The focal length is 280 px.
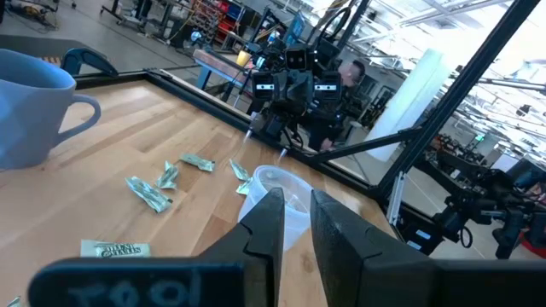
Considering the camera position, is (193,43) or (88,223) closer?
(88,223)

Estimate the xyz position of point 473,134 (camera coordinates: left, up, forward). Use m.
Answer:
(-2.938, 0.331, 4.061)

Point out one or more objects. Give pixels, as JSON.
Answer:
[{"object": "cup", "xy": [286, 199]}]

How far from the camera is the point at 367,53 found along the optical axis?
4.966 m

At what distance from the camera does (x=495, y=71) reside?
13.672 feet

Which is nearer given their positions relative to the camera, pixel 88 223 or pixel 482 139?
pixel 88 223

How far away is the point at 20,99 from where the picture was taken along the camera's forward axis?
25.2 cm

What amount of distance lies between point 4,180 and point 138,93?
401 mm

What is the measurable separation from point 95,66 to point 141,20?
5276 mm

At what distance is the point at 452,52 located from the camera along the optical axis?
437.7cm

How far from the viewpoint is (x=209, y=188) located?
435 mm

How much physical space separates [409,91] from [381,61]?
1.034 meters

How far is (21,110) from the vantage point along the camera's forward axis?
0.847 ft

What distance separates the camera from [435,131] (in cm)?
73.1

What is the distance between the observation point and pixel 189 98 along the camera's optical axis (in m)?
0.759

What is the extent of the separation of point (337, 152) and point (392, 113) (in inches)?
149.85

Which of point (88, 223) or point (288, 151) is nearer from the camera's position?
point (88, 223)

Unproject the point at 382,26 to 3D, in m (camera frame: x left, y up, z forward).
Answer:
(-1.891, 2.283, 4.824)
